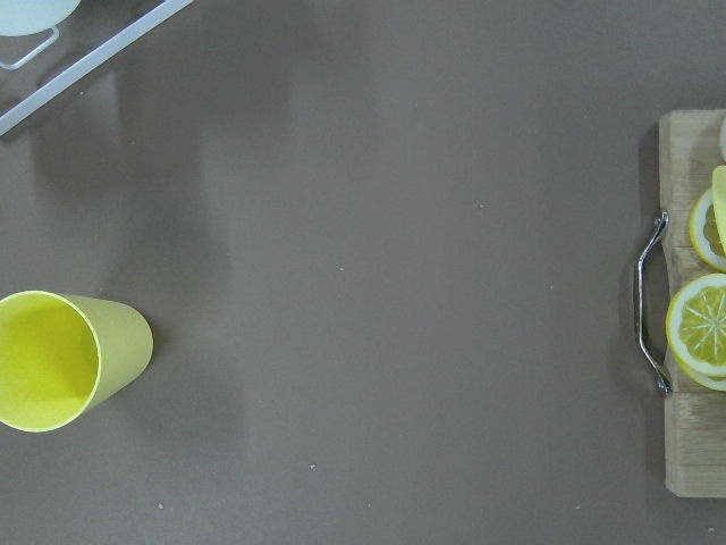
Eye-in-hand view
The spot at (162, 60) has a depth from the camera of 36 centimeters.
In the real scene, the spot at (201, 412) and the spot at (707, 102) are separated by 39 centimeters, point to point.
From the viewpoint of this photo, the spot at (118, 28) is 37 centimeters away.
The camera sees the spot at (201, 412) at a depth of 36 centimeters.
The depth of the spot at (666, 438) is 33 centimeters.
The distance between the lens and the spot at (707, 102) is 34 centimeters.
